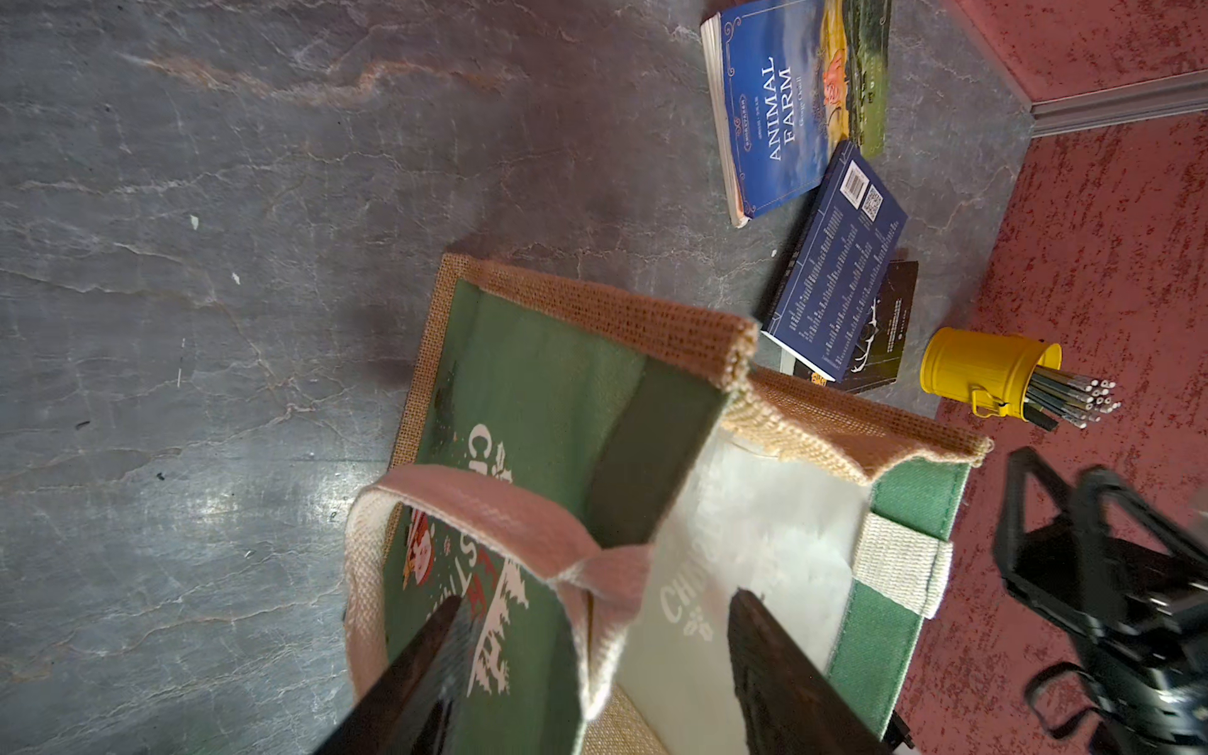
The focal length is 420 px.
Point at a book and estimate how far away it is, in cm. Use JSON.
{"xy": [832, 279], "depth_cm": 43.3}
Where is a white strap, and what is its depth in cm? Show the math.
Location: (903, 562)
Endpoints: (888, 597), (914, 530)
Span in the image = sqrt((914 - 888)**2 + (597 - 530)**2) = 72 px
Real span ~ 3.7 cm
Depth = focal length * real span / span in the image = 420 * 3.7 / 72 = 21.6 cm
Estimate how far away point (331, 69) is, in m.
0.225
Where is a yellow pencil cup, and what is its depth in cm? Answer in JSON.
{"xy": [979, 368], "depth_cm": 54.5}
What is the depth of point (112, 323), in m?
0.208
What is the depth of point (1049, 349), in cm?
51.6
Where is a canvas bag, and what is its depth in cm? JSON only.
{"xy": [623, 368], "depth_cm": 11.2}
